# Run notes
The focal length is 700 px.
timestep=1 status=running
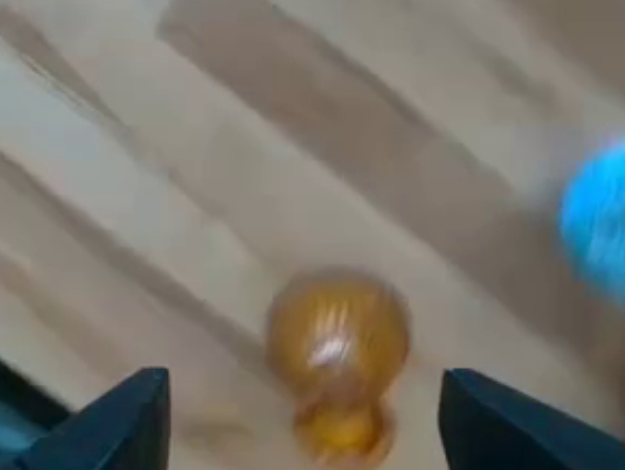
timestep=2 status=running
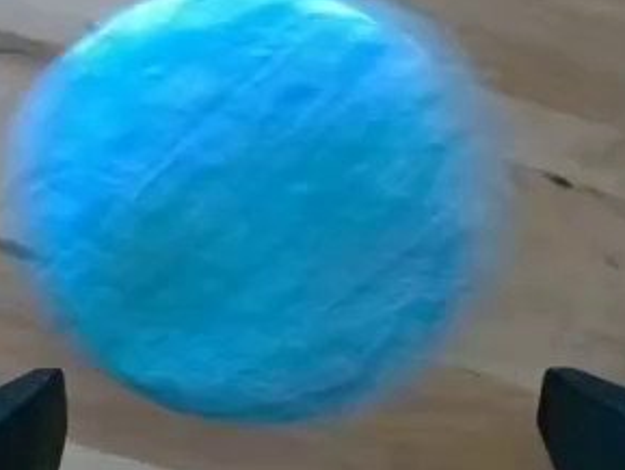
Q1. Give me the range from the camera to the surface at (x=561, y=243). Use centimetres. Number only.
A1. 14.3

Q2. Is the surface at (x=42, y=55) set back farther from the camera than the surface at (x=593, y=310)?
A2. No.

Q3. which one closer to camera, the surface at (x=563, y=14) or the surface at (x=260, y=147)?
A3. surface at (x=260, y=147)

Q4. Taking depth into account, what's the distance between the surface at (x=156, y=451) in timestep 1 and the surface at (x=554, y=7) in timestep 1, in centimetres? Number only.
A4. 27.5

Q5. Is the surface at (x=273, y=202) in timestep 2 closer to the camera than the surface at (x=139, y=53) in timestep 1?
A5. Yes.

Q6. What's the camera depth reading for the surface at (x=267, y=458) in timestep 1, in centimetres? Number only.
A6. 36.8

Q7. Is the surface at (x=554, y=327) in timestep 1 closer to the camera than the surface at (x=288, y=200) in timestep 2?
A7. No.

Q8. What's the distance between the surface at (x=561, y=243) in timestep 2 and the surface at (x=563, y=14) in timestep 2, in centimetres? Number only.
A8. 4.3

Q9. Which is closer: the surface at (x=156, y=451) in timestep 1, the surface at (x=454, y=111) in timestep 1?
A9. surface at (x=156, y=451) in timestep 1

